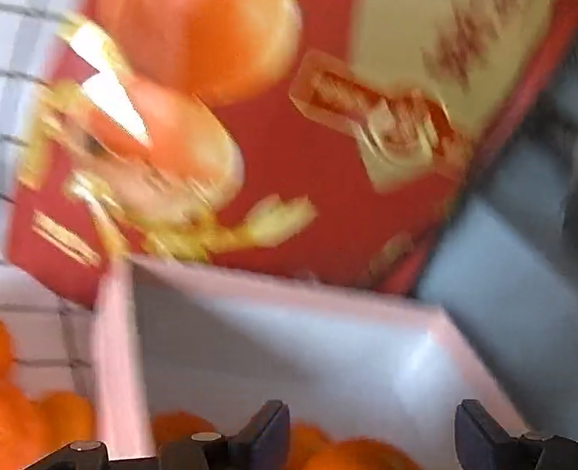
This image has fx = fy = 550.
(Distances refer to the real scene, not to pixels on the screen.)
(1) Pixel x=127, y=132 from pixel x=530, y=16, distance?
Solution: 22.2 centimeters.
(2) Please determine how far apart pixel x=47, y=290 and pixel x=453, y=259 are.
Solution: 26.9 centimeters.
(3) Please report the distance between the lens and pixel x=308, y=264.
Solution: 29.9 centimeters.
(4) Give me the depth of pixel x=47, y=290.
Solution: 29.5 centimeters.
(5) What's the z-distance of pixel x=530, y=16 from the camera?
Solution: 26.9 centimeters.
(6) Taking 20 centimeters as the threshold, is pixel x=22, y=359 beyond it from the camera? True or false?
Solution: True.
